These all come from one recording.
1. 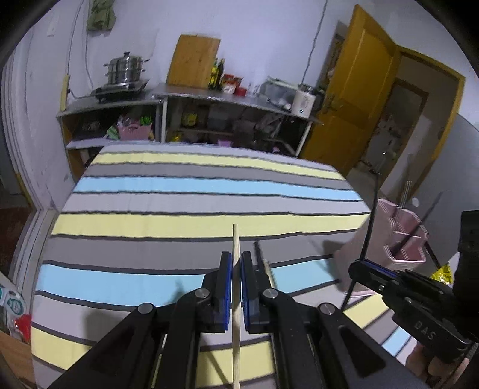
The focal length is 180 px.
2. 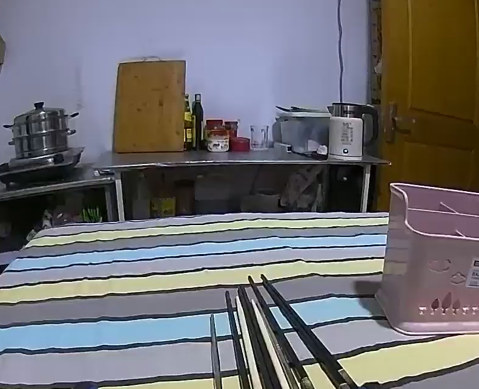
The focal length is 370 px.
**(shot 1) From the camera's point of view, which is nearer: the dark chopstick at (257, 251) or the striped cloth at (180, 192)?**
When the dark chopstick at (257, 251) and the striped cloth at (180, 192) are compared by distance to the camera, the closer is the dark chopstick.

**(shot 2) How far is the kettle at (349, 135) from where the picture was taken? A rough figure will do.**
In camera coordinates, the kettle at (349, 135) has a depth of 1.46 m.

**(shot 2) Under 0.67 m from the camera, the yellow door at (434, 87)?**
no

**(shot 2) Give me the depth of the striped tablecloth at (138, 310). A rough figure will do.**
The distance from the camera to the striped tablecloth at (138, 310) comes out to 0.38 m.

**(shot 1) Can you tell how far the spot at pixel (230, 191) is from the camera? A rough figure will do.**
The photo places the spot at pixel (230, 191) at a depth of 0.36 m.

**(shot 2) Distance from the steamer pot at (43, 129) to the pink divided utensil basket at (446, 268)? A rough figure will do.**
distance from the pink divided utensil basket at (446, 268) to the steamer pot at (43, 129) is roughly 1.41 m

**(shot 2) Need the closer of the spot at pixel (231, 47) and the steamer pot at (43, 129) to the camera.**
Weighing the spot at pixel (231, 47) against the steamer pot at (43, 129) for camera distance, the nearer is the steamer pot at (43, 129).

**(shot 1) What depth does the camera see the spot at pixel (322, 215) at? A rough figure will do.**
From the lens, the spot at pixel (322, 215) is about 0.38 m away.

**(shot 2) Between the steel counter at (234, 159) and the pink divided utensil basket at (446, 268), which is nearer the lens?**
Of the pink divided utensil basket at (446, 268) and the steel counter at (234, 159), the shallower in depth is the pink divided utensil basket.

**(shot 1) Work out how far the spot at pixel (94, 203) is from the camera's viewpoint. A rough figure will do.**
The spot at pixel (94, 203) lies at roughly 0.26 m from the camera.

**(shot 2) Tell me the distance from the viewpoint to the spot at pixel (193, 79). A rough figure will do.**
Along the camera's viewing axis, the spot at pixel (193, 79) is 1.72 m out.

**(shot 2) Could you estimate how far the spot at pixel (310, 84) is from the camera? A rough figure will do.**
The range from the camera to the spot at pixel (310, 84) is 1.85 m.

